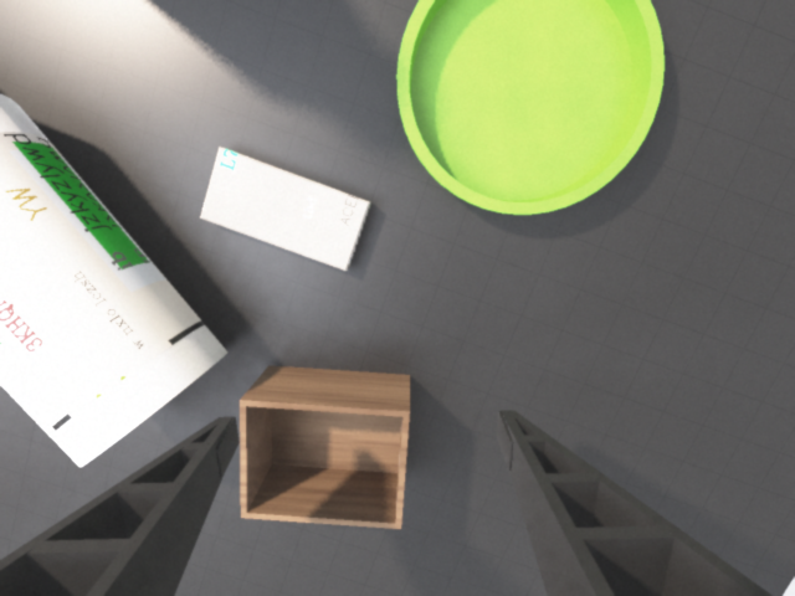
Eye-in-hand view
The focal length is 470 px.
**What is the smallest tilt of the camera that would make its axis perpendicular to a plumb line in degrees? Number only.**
78

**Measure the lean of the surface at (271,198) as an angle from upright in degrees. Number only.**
90

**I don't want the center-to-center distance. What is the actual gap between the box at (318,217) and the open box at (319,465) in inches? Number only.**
1.9

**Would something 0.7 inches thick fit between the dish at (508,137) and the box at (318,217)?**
yes

